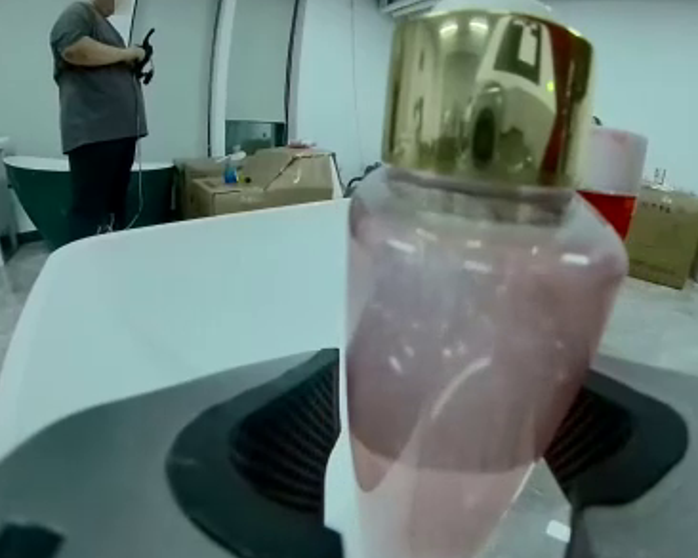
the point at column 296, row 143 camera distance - 1.983 m
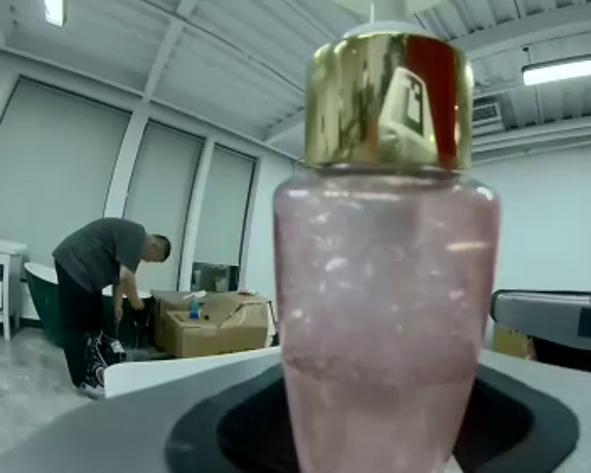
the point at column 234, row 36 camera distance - 2.075 m
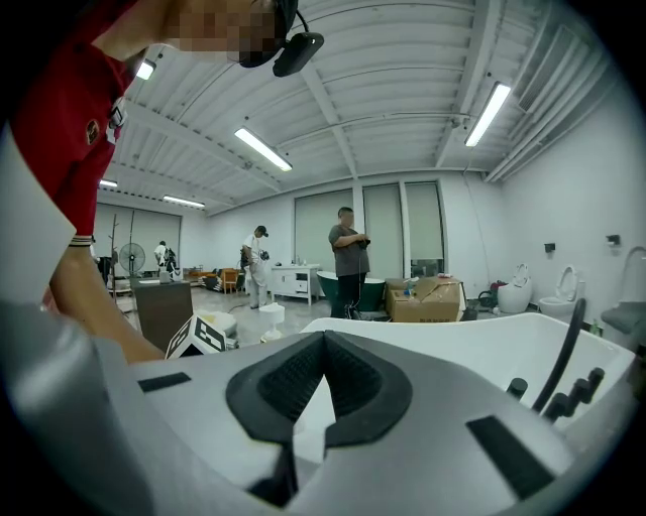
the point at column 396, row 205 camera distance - 3.117 m
